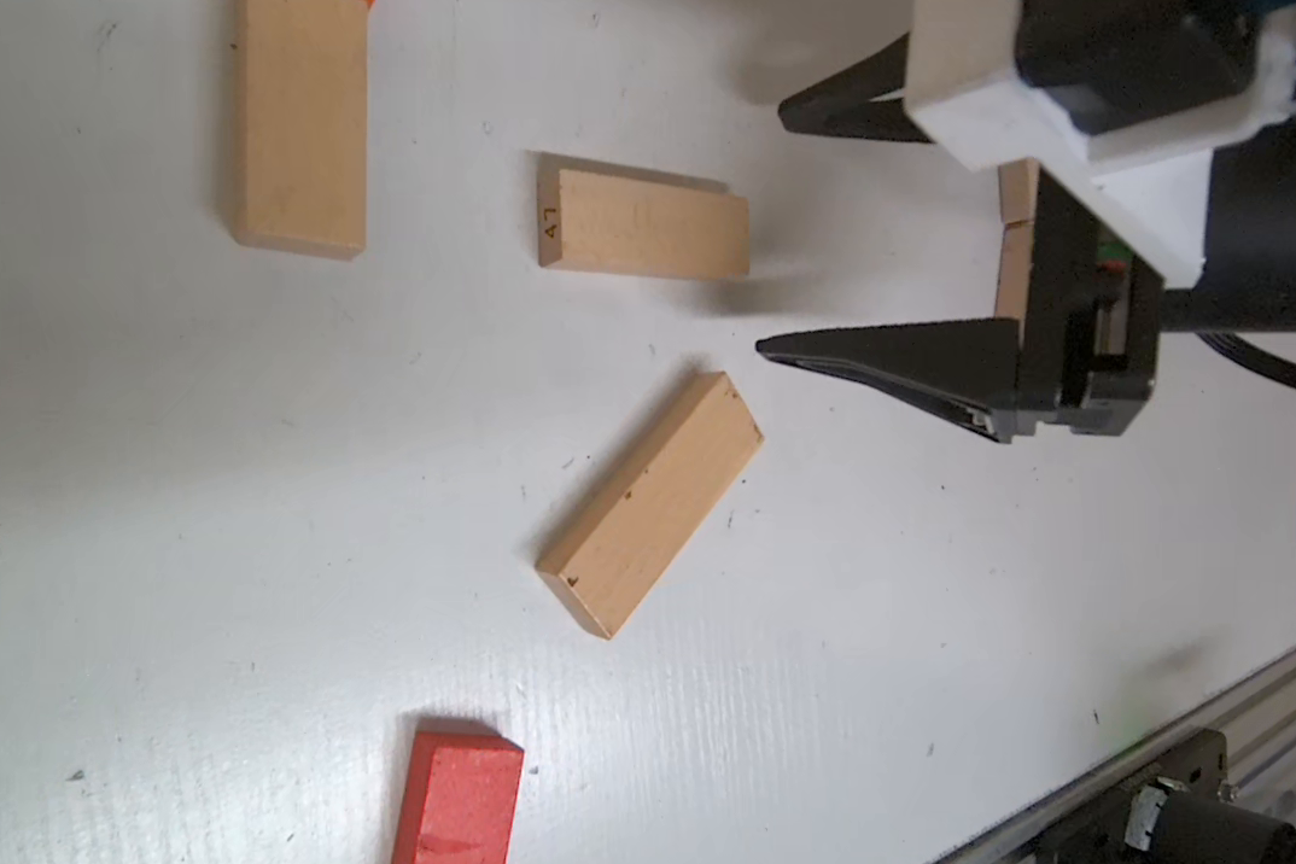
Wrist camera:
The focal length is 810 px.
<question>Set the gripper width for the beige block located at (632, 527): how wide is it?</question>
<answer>Roughly 32 millimetres</answer>
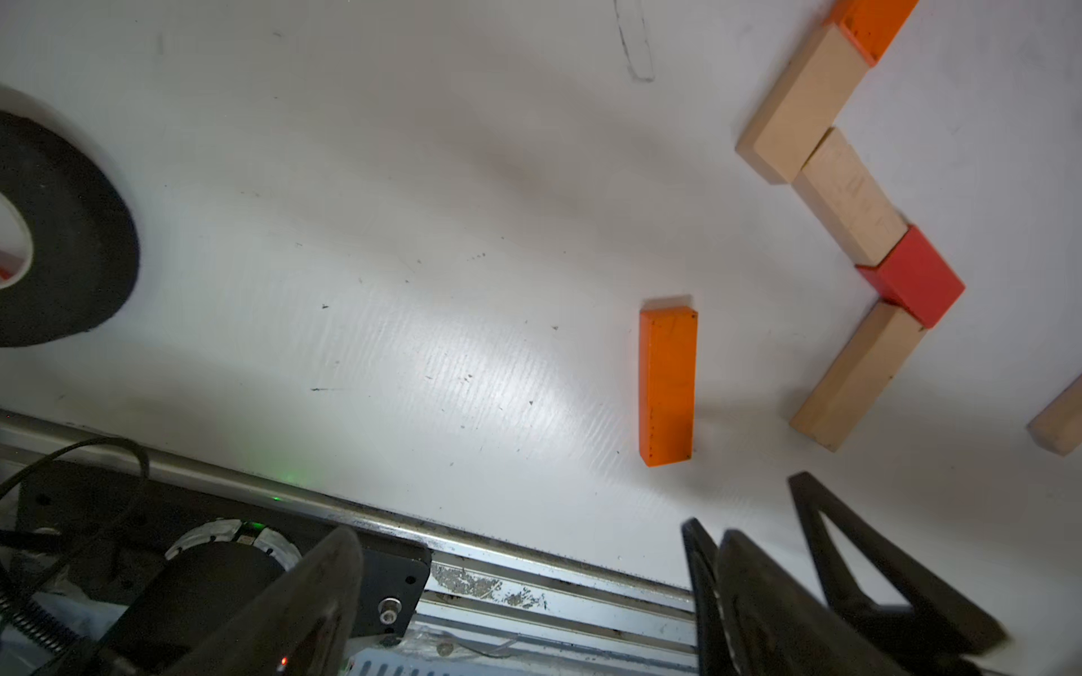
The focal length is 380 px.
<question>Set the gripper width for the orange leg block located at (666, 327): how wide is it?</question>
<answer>Roughly 32 millimetres</answer>
